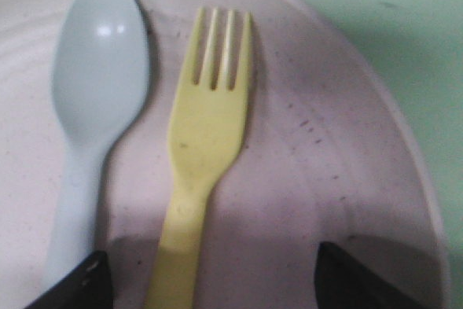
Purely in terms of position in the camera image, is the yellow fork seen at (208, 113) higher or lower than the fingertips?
The yellow fork seen at (208, 113) is higher in the camera image.
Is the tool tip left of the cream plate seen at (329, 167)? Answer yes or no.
Yes
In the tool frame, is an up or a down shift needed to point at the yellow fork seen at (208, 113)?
Go up.
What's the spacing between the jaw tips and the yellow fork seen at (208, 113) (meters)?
It's 0.053 m.
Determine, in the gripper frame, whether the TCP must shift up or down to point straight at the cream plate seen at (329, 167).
Go up.
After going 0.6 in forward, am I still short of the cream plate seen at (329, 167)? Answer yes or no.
Yes
